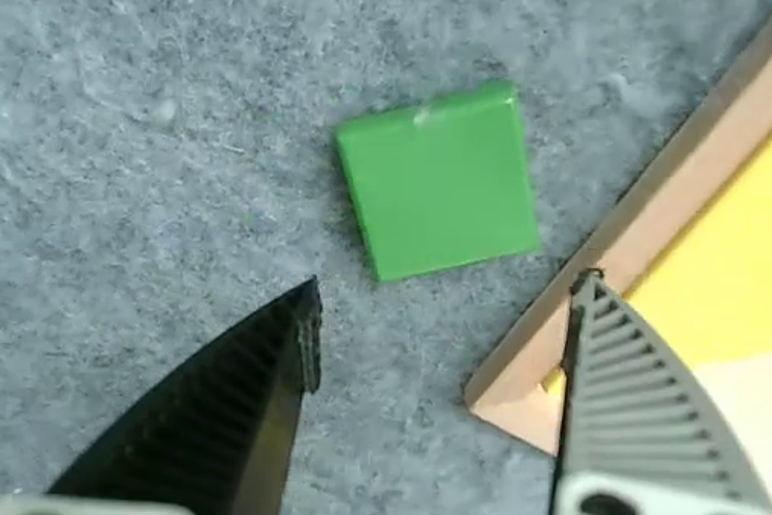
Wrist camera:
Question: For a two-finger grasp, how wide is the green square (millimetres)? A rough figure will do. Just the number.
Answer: 36

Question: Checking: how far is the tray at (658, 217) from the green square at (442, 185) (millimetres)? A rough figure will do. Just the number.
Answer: 45

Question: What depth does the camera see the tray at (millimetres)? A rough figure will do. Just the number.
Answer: 143

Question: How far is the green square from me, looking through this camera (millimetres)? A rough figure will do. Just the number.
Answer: 140

